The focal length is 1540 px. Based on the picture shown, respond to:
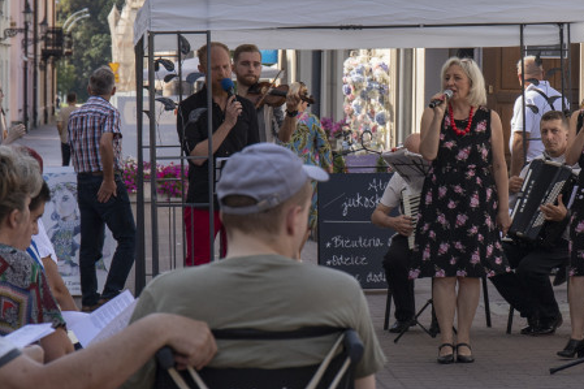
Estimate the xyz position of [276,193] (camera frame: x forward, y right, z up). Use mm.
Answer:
(3844, -38, 3)

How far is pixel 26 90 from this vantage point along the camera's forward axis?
7687cm

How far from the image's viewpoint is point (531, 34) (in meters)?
14.3

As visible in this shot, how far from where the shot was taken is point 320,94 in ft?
89.7

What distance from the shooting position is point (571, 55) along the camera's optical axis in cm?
1962

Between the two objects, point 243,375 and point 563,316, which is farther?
point 563,316

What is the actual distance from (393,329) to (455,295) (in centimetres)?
135

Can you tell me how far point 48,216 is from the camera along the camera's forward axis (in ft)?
44.6

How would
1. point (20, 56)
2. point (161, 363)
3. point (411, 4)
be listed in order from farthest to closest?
point (20, 56)
point (411, 4)
point (161, 363)

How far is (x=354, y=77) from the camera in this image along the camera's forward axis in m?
23.3

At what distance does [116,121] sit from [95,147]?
326mm

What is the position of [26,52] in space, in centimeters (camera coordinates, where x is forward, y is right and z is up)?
(7556, -1267, 679)

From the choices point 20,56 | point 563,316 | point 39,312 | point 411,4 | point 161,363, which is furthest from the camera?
point 20,56

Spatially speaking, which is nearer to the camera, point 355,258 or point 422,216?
point 422,216

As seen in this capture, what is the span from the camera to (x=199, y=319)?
3.69 m

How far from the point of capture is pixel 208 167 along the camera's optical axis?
10.5 metres

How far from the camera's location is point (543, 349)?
10832mm

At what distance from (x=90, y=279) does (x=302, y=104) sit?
229 cm

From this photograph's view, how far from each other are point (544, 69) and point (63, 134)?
19.9 ft

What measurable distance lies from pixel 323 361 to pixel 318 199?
30.1 feet

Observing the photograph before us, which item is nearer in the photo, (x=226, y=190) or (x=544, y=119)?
(x=226, y=190)

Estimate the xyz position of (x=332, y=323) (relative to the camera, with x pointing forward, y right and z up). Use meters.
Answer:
(3.70, 0.10, -0.31)

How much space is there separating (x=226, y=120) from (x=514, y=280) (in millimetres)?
2546
